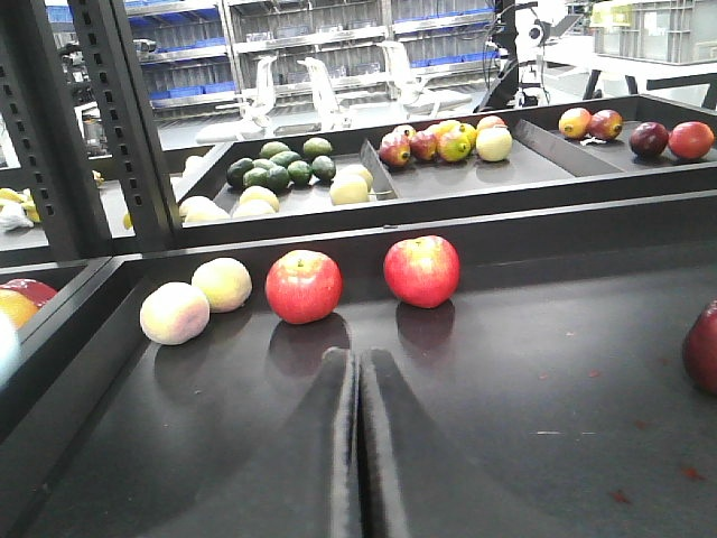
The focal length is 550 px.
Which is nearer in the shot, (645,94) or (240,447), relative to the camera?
(240,447)

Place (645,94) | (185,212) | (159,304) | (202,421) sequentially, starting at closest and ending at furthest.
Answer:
(202,421) → (159,304) → (185,212) → (645,94)

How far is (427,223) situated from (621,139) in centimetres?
82.7

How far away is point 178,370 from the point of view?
658 mm

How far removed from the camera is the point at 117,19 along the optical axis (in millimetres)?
756

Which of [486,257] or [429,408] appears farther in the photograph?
[486,257]

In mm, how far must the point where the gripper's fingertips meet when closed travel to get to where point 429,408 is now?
443

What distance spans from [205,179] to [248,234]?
0.433 m

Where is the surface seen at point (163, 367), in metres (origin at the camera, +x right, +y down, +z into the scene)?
(-0.229, 0.136, 0.669)

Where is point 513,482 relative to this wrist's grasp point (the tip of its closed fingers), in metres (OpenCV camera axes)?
(0.127, 0.152, 0.325)

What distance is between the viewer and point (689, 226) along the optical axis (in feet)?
2.638

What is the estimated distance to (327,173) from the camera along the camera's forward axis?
1326 millimetres

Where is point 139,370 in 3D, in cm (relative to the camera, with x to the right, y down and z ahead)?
(-25.6, 13.9, 66.6)

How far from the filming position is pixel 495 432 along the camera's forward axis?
50.0 centimetres

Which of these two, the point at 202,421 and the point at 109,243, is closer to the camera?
the point at 202,421

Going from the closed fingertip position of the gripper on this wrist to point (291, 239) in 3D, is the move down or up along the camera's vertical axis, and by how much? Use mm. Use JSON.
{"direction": "up", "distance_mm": 52}

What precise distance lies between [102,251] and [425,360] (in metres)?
0.572

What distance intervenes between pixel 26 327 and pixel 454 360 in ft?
1.631

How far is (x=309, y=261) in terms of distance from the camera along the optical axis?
2.315 feet

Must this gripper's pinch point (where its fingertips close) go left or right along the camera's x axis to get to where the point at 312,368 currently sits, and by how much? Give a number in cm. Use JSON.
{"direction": "left", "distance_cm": 4.9}

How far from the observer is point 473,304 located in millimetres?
724

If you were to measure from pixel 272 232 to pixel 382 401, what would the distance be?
0.844m

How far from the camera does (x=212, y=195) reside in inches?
51.36

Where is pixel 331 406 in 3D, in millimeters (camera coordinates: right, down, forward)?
(-4, 25, 91)

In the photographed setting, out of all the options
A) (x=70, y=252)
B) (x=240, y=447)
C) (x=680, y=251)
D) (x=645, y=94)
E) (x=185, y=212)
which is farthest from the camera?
(x=645, y=94)

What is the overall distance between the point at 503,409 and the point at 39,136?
0.718m

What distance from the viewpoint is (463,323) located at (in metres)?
0.683
